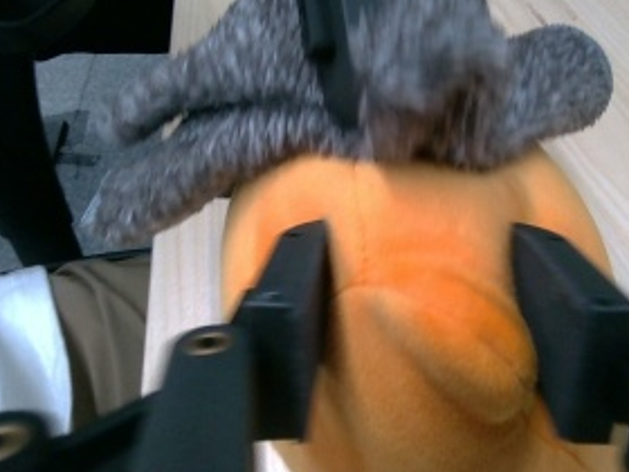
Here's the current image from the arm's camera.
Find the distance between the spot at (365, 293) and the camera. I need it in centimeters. Roughly 8.4 centimeters.
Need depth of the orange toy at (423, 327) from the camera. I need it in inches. I'd estimate 3.1 inches.
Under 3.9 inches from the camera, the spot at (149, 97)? no
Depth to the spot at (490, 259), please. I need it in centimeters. The depth is 8.8 centimeters.
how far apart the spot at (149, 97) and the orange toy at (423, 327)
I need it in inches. Somewhere around 3.6 inches.
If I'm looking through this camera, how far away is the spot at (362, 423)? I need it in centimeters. Roughly 8.2 centimeters.
